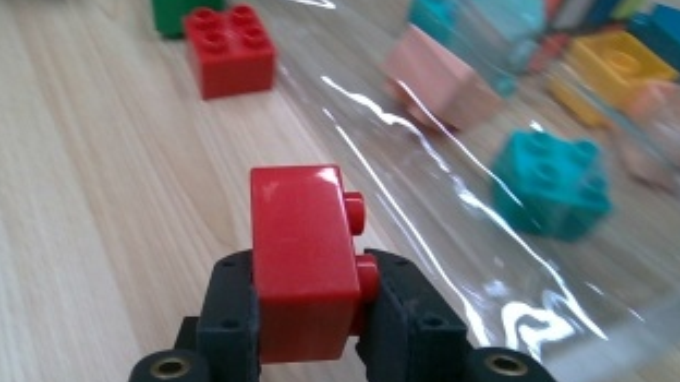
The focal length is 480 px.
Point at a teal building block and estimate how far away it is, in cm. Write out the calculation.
Position in the image: (550, 186)
Edges: (552, 136), (552, 236)
Span in pixels = 236 − 136 = 100 px
True span ≈ 3.6 cm
Distance = focal length × true span ÷ span in pixels = 480 × 3.6 ÷ 100 = 17.3 cm
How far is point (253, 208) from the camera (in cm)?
9.4
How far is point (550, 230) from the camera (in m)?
0.17
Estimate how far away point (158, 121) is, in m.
0.19
